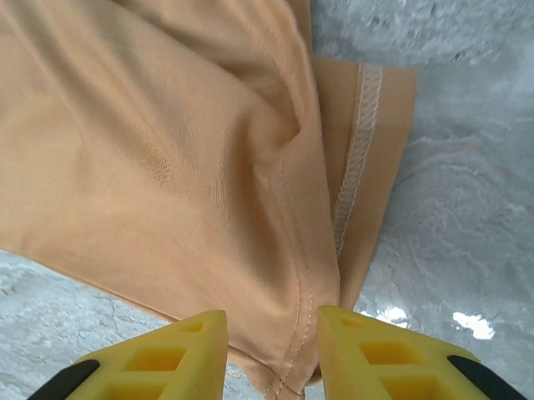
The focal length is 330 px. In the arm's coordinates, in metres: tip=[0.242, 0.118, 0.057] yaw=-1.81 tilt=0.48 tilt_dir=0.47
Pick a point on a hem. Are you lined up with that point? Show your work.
Hem: pixel (358, 159)
Where the gripper would land: (301, 282)
Offset right in the picture ≈ 0.022 m
Offset up in the picture ≈ 0.048 m
Picture right, in the arm's axes = (cos(yaw), sin(yaw)) = (cos(-1.81), sin(-1.81)) = (-0.237, -0.972)
Picture up, in the arm's axes = (-sin(yaw), cos(yaw)) = (0.972, -0.237)
Move = offset right · picture right + offset up · picture up = 0.022 · (-0.237, -0.972) + 0.048 · (0.972, -0.237) = (0.041, -0.033) m
Target = tip + move = (0.242, 0.118) + (0.041, -0.033) = (0.283, 0.085) m
Length of the move = √(0.041² + (-0.033)²) = 0.053 m
Lined up (within 0.02 m)? 0.053 ≥ 0.02, so no
